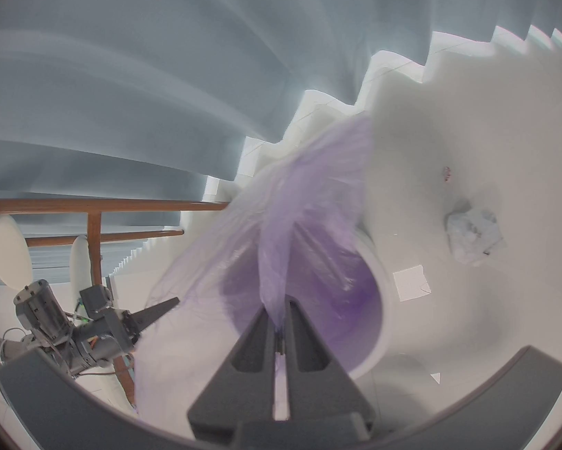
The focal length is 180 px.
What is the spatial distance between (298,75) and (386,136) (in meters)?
0.242

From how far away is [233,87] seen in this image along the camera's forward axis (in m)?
0.249

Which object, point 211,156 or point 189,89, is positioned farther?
point 211,156

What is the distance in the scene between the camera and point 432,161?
28.9 cm

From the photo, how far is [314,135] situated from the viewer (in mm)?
437

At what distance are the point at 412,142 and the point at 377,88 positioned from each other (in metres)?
0.167

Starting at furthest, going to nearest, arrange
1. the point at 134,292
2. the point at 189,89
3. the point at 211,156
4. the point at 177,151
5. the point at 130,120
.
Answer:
the point at 134,292 > the point at 211,156 > the point at 177,151 > the point at 130,120 > the point at 189,89

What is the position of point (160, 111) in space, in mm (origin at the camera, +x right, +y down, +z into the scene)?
(-251, -230, 284)

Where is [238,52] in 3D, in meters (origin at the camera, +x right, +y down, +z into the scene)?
(-0.072, -0.283, 0.214)

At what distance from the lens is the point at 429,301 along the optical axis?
11.75 inches

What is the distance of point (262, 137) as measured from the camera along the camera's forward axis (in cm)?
41.9

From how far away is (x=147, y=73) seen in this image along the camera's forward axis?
5.76 inches

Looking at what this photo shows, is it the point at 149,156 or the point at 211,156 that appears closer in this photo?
the point at 149,156

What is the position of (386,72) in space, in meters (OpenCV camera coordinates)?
(0.267, -0.378, 0.314)

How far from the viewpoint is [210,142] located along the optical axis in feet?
1.382

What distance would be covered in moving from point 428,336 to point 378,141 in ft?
1.496

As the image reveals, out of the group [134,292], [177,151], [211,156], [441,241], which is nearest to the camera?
[441,241]

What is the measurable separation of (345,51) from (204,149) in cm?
38.4

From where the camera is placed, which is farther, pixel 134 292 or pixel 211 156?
pixel 134 292

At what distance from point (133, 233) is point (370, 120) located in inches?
33.57

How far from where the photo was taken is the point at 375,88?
1.100ft

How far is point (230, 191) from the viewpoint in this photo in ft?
1.930

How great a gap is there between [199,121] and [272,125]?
17.8cm
